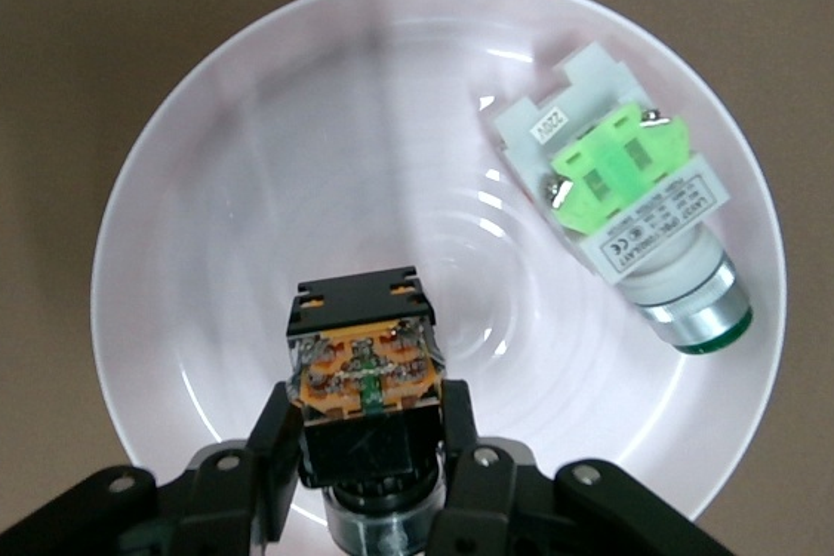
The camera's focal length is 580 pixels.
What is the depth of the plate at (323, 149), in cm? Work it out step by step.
True span: about 17.5 cm
Edges: (108, 211), (783, 258)
Span in the image = sqrt((783 - 108)^2 + (258 - 211)^2) = 677 px
Depth = focal length * true span / span in the image = 580 * 17.5 / 677 = 15.0 cm
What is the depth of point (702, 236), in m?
0.141
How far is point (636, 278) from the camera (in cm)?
14.3
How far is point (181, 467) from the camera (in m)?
0.163
